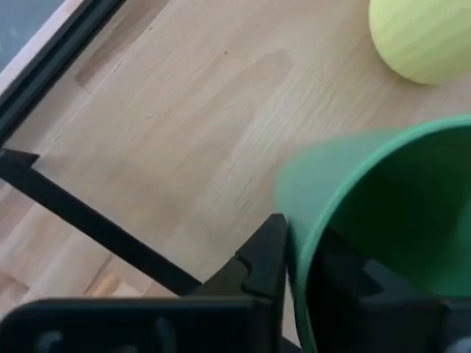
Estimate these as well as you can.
<question>Which direction and how far sideways to align the fingertips with the green cup at column 452, row 194 in cm? Roughly is fine.</question>
<answer>right by 7 cm</answer>
